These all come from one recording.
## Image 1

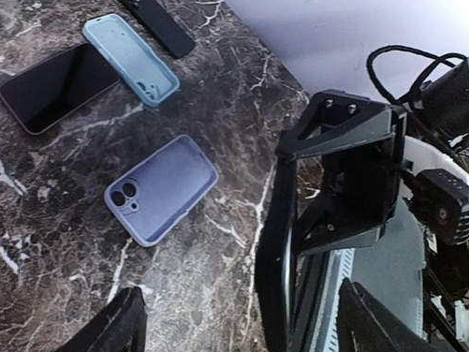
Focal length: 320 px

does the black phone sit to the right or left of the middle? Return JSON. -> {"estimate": "left"}
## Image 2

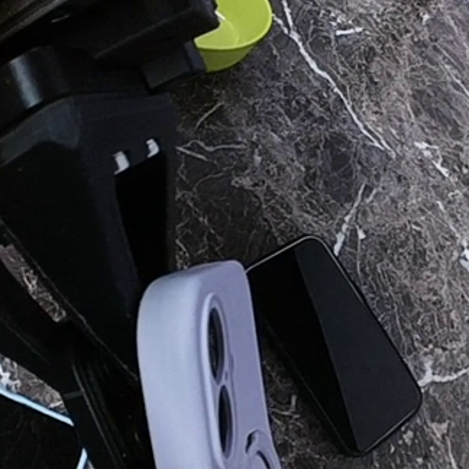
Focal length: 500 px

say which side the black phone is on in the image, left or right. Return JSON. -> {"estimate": "right"}
